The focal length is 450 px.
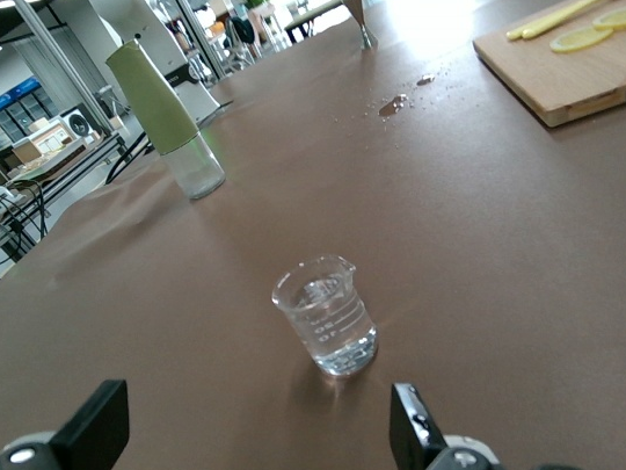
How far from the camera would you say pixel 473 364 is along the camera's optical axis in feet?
0.812

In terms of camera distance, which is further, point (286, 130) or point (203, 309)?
point (286, 130)

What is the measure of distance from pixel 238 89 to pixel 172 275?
99.7 cm

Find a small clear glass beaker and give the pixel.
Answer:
(328, 317)

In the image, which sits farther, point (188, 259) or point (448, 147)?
point (188, 259)

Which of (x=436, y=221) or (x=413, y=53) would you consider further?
(x=413, y=53)

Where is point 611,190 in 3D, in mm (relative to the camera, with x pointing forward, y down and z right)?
(312, -30, 203)

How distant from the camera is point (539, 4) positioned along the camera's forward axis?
735 millimetres

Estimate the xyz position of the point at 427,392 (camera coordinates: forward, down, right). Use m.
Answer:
(0.245, 0.085, 0.061)

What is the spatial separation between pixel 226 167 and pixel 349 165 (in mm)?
290

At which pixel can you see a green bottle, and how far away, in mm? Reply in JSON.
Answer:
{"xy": [161, 115], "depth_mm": 622}

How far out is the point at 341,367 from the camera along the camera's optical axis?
0.277m

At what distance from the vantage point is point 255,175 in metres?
0.651

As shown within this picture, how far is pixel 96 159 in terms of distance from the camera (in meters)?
1.839

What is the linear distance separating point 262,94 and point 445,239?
35.53 inches

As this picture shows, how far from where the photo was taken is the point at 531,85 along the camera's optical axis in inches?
18.01

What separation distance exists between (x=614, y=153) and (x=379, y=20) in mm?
1095

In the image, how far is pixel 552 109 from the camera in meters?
0.400

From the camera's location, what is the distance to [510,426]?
0.696ft
